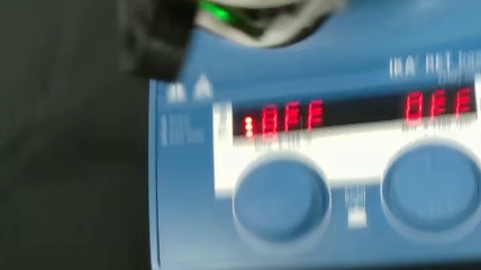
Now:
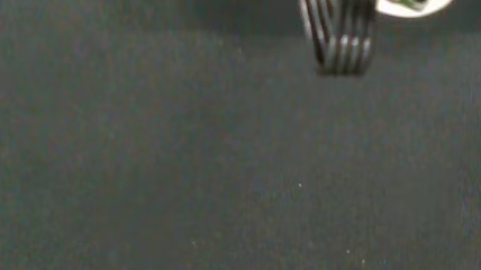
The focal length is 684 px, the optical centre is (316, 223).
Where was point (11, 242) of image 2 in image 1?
out of view
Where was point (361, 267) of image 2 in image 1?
out of view
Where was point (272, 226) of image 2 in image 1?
out of view
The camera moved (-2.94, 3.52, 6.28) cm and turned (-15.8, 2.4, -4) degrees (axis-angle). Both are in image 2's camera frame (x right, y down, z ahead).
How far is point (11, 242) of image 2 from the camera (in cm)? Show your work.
In image 1: out of view, so can't triangulate
Estimated depth ≈ 22.3 cm
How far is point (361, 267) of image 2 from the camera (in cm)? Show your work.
In image 1: out of view, so can't triangulate
Estimated depth ≈ 21.2 cm
